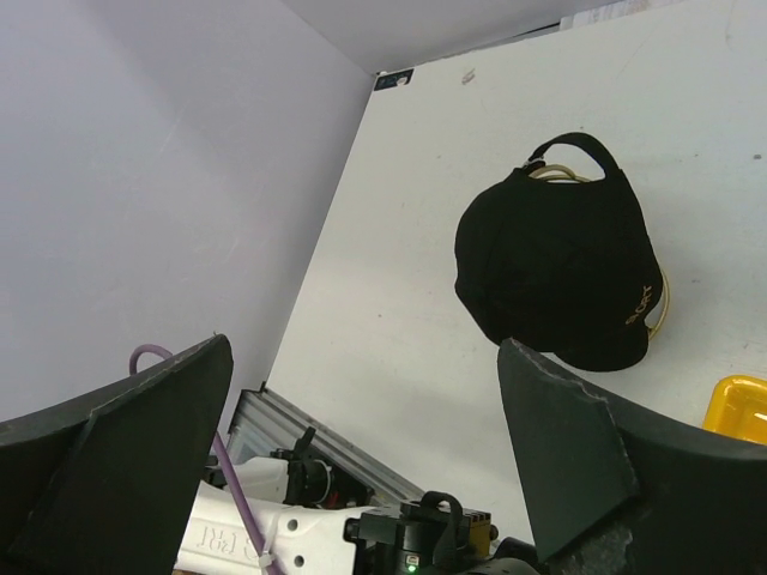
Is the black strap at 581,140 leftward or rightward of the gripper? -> right
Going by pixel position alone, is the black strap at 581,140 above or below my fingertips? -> above
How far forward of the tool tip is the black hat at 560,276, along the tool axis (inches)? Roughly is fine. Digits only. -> 6
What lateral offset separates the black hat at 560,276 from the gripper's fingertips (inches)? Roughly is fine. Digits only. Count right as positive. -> 6
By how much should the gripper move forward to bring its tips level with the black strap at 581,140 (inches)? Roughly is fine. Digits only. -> 10
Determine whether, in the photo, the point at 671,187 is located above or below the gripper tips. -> above
